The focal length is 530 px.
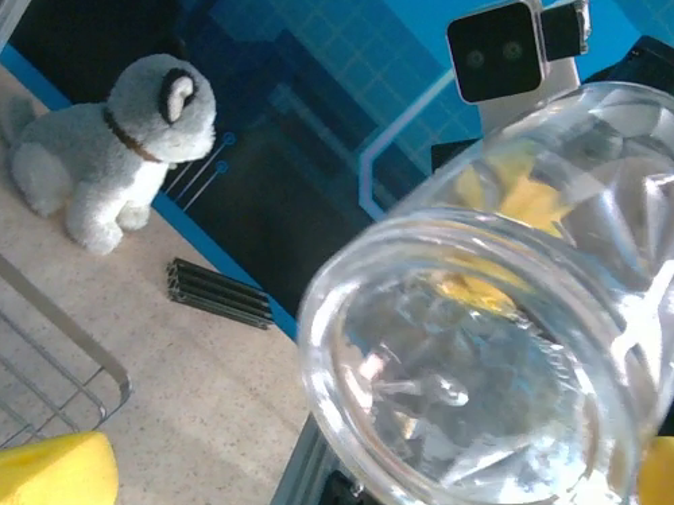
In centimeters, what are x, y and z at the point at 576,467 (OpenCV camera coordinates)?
(4.1, 3.7, 8.7)

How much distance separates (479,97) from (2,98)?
652 mm

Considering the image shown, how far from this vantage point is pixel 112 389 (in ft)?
1.646

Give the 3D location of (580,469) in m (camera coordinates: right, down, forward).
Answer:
(0.042, 0.037, 0.086)

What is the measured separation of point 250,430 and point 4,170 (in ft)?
1.292

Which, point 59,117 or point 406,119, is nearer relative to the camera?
point 59,117

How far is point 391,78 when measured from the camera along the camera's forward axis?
0.683 m

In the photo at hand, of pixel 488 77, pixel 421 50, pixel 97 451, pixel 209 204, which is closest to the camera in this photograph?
pixel 97 451

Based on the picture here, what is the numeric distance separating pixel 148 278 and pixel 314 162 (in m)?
0.269

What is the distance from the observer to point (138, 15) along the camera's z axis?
0.733 metres

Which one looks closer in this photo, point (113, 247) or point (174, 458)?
point (174, 458)

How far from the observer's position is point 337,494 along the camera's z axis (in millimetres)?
592

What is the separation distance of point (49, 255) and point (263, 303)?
0.281 metres

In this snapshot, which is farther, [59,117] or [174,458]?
[59,117]

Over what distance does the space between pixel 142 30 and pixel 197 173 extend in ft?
0.665

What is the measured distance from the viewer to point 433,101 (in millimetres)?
680

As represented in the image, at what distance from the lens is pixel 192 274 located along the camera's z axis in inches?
26.77

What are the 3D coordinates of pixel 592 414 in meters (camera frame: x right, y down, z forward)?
(0.041, 0.026, 0.081)

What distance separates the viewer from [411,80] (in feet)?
2.223

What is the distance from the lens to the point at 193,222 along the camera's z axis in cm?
81.2

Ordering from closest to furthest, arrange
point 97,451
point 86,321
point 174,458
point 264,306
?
1. point 97,451
2. point 174,458
3. point 86,321
4. point 264,306

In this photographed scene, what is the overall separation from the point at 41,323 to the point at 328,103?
432 mm

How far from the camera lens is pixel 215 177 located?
783 millimetres
